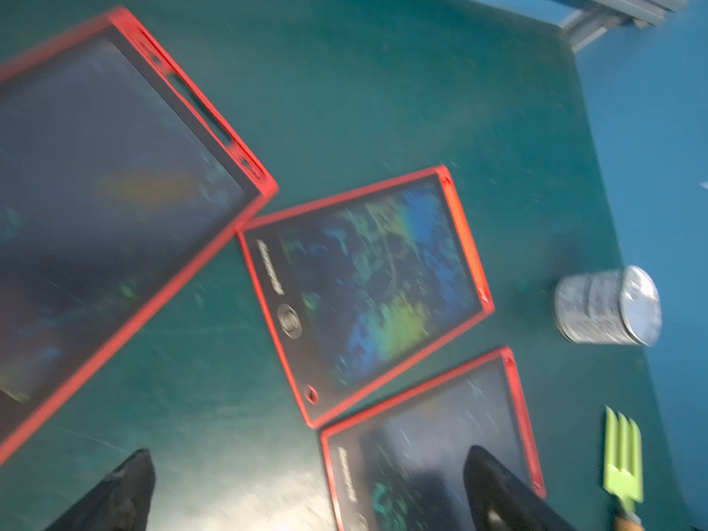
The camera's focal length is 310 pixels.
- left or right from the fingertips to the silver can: right
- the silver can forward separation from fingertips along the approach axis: 197 mm
